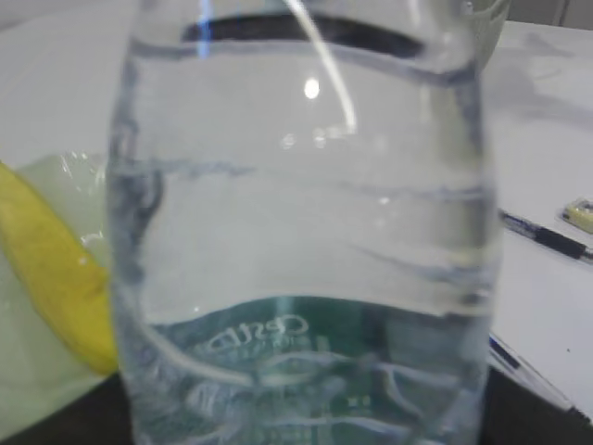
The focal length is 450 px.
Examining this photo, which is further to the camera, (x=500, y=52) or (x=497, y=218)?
(x=500, y=52)

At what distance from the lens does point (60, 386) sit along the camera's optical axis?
0.787 ft

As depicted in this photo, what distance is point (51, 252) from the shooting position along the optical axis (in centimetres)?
27.0

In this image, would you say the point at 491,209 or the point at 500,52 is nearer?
the point at 491,209

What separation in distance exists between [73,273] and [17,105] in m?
0.372

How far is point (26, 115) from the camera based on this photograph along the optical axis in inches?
19.92

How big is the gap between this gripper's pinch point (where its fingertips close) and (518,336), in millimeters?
191

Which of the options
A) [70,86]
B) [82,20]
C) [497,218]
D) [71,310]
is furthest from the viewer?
[82,20]

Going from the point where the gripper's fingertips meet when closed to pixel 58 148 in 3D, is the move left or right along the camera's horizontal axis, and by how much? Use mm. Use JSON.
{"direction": "left", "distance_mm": 233}

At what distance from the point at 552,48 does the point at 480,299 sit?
50.8 cm

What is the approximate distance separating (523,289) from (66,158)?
0.320 m

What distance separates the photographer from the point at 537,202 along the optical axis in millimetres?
359

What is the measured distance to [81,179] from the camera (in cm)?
32.5

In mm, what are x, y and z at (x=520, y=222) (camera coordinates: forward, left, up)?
(331, -161, -11)

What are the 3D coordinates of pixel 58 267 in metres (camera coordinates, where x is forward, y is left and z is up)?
(0.259, 0.134, -0.034)

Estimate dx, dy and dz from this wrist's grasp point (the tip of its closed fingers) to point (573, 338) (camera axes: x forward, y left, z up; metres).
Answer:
(0.137, -0.152, -0.042)

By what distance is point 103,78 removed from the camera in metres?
0.585

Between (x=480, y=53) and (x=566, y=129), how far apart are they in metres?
0.125

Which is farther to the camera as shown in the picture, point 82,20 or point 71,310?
point 82,20

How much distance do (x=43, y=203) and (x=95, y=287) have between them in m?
0.096

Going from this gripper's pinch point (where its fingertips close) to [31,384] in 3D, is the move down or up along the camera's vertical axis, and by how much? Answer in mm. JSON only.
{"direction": "down", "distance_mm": 61}

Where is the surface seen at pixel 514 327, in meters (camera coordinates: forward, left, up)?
(0.264, -0.125, -0.069)

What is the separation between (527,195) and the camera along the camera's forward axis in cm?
36.7

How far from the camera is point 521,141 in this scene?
43.6 centimetres

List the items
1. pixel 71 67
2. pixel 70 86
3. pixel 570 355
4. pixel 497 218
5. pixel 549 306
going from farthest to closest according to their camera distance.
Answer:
pixel 71 67 > pixel 70 86 > pixel 497 218 > pixel 549 306 > pixel 570 355

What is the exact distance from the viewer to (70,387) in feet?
0.785

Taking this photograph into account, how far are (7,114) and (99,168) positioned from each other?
266 millimetres
